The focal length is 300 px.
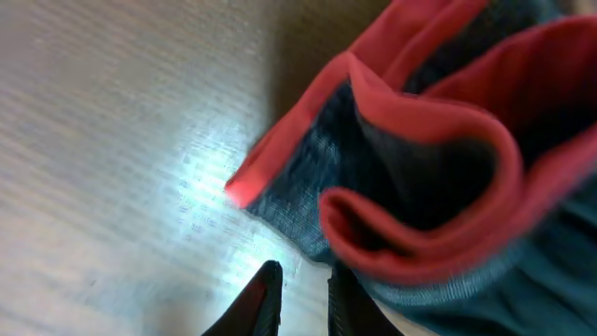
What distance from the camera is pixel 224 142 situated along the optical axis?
138mm

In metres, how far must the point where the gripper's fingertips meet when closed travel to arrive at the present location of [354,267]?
0.02

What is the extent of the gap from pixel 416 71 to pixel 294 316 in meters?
0.14

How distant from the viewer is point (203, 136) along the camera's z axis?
0.14 meters

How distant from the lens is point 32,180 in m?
0.14

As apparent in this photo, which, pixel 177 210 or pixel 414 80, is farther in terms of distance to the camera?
pixel 177 210

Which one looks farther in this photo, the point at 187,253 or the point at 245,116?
the point at 187,253

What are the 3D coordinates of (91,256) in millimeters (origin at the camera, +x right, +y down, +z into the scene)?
(-109, 46, 157)

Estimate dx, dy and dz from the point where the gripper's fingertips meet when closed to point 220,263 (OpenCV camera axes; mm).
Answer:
(-41, 17, 65)

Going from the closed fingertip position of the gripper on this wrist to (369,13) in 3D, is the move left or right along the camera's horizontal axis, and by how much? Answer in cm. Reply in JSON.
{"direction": "right", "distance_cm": 2.9}

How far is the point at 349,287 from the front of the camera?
0.07 meters

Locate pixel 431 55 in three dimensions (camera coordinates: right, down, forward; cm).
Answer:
(5.2, -4.5, 11.9)

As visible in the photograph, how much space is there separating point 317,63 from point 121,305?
6.57 inches

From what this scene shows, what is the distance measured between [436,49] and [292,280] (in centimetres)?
13.1

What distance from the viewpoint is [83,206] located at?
5.79 inches

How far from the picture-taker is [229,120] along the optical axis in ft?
0.44

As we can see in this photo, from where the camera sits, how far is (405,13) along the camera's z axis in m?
0.12

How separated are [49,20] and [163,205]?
89 millimetres

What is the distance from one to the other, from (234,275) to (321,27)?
0.13 meters

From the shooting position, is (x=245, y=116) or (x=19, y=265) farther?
(x=19, y=265)

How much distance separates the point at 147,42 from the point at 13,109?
68mm

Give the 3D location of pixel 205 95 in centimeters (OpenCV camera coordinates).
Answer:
(-4.1, -3.2, 13.1)

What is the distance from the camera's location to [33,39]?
122 millimetres

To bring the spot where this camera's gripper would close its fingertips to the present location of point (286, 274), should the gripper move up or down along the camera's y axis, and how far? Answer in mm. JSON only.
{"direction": "down", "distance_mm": 24}

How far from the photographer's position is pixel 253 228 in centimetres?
15.4
